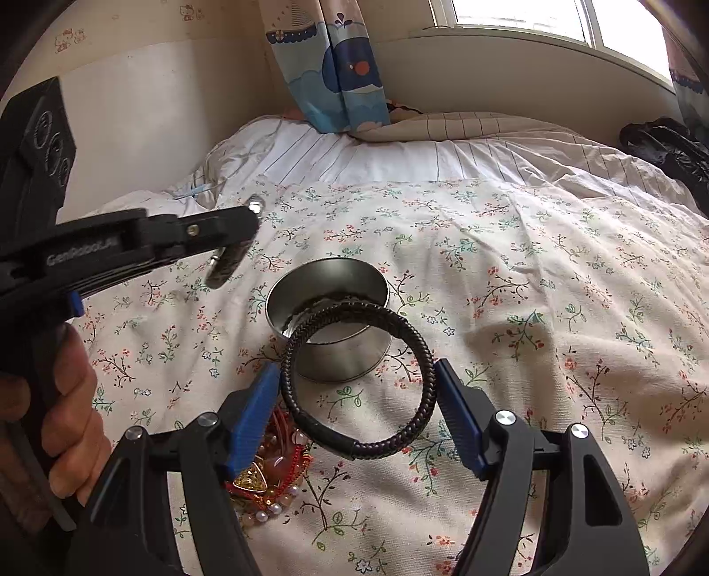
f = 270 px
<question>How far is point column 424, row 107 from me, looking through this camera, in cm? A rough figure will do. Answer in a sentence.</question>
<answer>That's 81 cm.</answer>
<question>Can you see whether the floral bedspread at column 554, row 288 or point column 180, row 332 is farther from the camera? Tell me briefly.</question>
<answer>Farther: point column 180, row 332</answer>
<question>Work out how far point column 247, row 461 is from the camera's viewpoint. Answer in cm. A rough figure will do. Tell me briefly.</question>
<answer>Maybe 7 cm.</answer>
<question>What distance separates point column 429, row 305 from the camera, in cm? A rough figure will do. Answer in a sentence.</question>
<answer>That's 25 cm.</answer>
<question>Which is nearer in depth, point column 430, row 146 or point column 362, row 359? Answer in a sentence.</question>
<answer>Point column 362, row 359 is closest.</answer>
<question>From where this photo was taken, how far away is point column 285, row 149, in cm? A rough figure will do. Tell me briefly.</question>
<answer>Somewhere near 67 cm.</answer>
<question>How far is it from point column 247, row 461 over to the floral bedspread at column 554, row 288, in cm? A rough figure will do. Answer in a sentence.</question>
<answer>It's about 25 cm.</answer>
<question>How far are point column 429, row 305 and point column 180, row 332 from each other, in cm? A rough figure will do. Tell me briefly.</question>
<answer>About 28 cm, straight-line.</answer>
